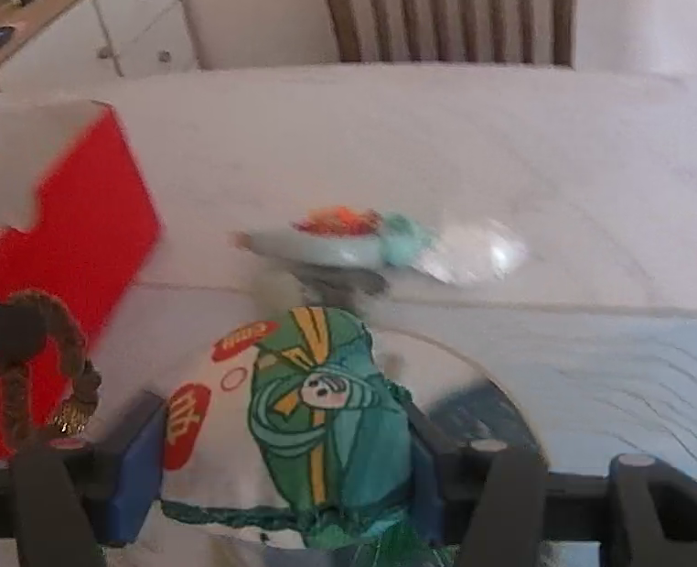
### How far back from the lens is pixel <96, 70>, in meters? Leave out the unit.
1.024

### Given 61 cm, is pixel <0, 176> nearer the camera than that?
Yes.

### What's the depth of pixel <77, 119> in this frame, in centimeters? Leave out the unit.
42.6

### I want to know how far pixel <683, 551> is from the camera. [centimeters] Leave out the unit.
6.5

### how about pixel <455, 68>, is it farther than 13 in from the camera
Yes.

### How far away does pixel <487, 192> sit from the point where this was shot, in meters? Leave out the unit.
0.466

